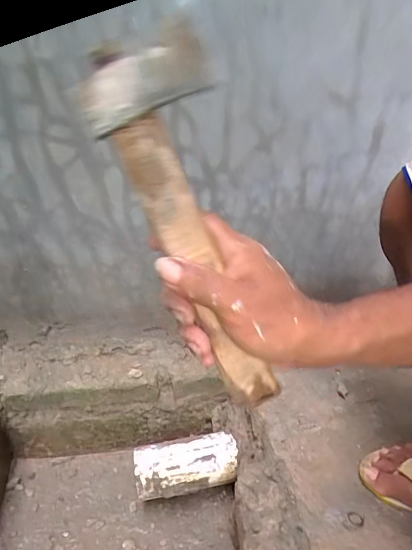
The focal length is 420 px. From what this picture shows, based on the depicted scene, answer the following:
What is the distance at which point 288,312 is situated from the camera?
276 millimetres

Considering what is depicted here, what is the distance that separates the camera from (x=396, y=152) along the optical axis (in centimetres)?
74.8

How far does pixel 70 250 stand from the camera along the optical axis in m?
0.732

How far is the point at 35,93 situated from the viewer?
571 millimetres

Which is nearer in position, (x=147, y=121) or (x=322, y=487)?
(x=147, y=121)

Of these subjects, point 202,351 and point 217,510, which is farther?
point 217,510

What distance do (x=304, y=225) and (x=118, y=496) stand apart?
0.628m

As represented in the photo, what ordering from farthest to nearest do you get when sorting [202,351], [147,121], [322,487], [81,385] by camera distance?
[81,385], [322,487], [202,351], [147,121]

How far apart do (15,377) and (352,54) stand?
81.2cm

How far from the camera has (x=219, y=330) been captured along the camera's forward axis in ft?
0.990

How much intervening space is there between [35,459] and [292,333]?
767 mm

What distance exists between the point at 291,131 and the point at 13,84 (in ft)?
1.420

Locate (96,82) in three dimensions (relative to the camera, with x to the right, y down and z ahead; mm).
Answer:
(-65, -115, 251)

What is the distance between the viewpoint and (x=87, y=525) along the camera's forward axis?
75.8cm

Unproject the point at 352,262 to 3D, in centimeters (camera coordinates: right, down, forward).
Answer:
(29.3, -2.5, 84.5)

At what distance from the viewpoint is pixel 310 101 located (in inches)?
27.40

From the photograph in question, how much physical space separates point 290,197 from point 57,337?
516 millimetres

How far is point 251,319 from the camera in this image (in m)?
0.271

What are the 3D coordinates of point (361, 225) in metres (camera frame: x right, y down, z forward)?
(0.301, -0.095, 0.814)

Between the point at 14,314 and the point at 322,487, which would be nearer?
the point at 322,487

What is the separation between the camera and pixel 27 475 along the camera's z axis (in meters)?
0.826

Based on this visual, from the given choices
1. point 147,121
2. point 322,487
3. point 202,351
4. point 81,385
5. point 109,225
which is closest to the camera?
point 147,121

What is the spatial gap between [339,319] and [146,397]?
611 millimetres
